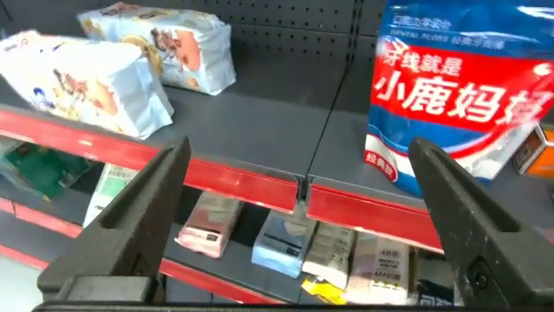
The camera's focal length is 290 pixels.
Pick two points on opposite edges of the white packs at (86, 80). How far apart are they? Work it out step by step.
True size ≈ 11.0 cm
Opposite edges: (75, 120), (97, 41)
Apparent size = √((97 - 75)² + (120 - 41)²) = 82 px
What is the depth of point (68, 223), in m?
0.79
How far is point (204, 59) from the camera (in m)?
0.41
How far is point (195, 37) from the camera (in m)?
0.39
